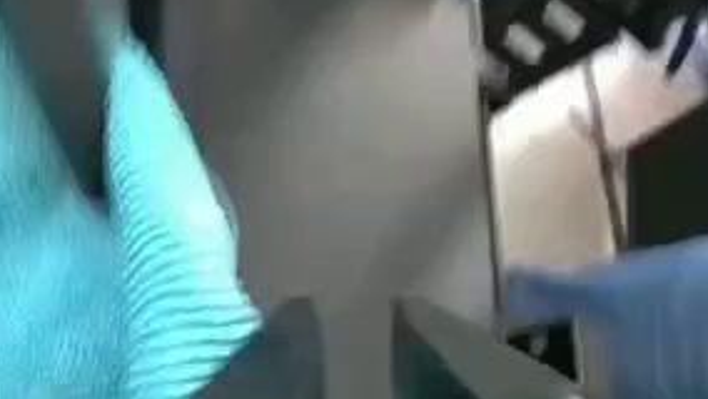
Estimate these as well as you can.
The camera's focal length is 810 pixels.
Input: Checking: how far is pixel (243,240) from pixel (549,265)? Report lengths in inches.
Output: Around 76.0 in
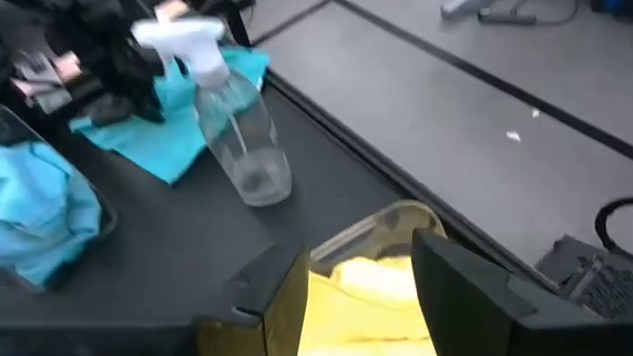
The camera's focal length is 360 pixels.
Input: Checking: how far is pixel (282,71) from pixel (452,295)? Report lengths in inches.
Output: Around 79.0 in
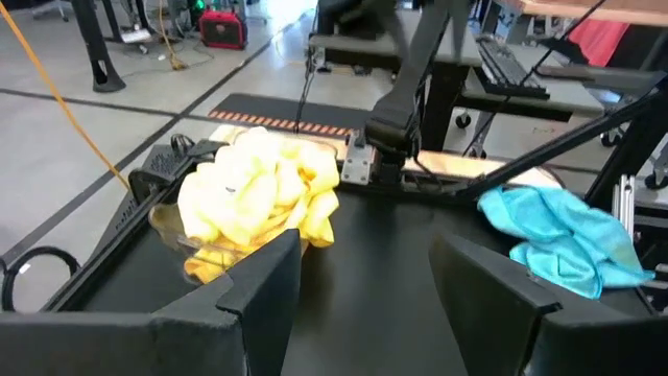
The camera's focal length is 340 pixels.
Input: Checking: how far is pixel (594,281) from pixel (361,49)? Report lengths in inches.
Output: Around 28.5 in
